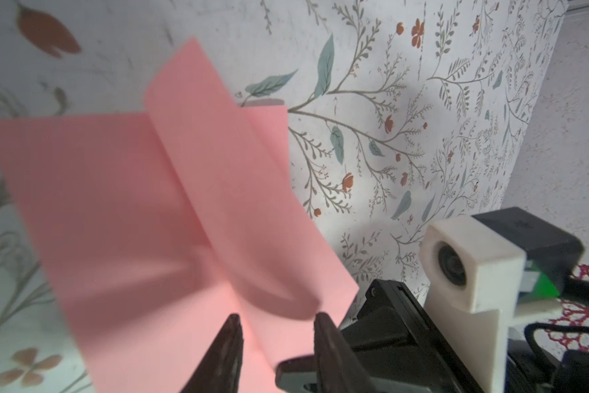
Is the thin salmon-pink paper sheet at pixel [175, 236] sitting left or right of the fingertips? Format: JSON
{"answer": "left"}
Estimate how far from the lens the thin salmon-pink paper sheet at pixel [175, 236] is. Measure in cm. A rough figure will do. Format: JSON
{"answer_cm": 9}
